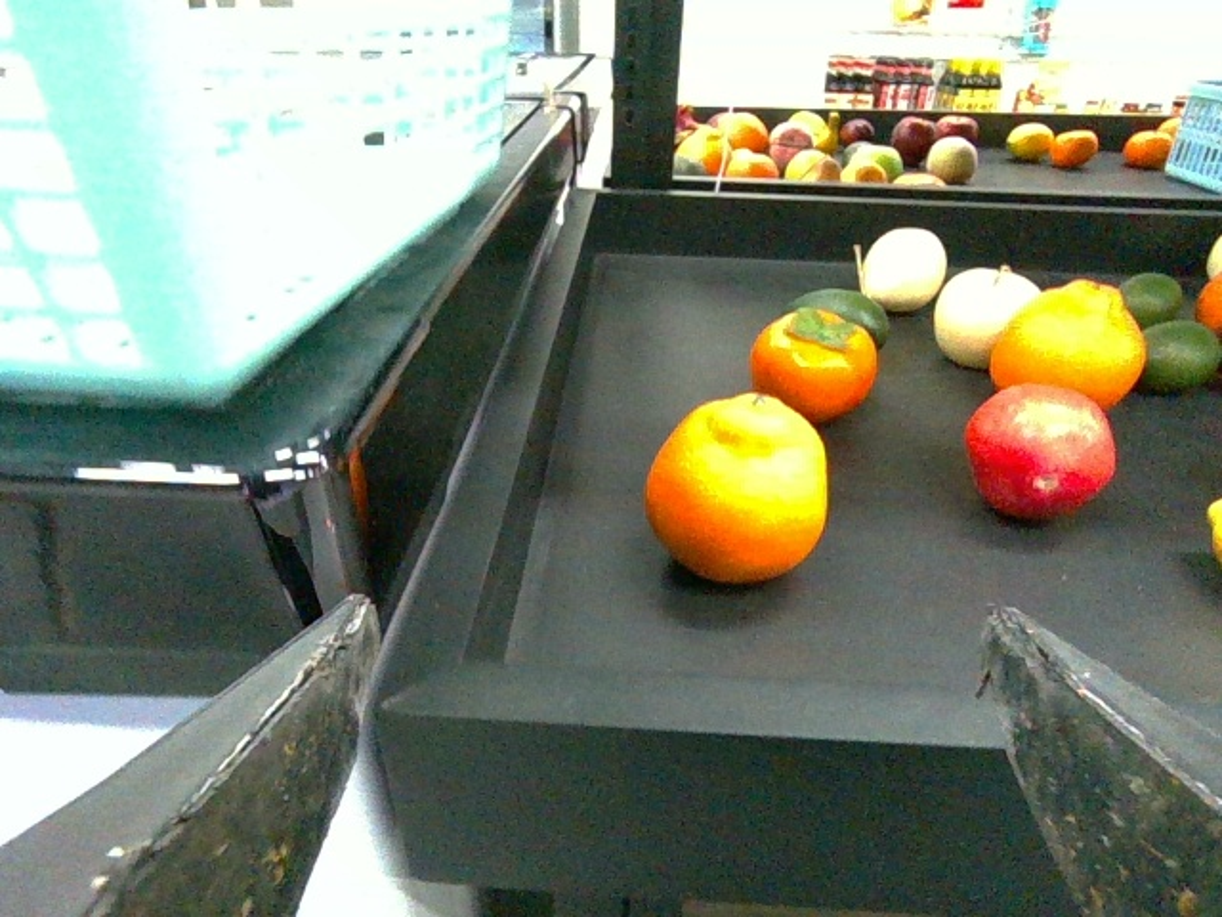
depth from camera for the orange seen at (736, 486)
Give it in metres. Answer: 0.35 metres.
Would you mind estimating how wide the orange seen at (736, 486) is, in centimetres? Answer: 9 centimetres.
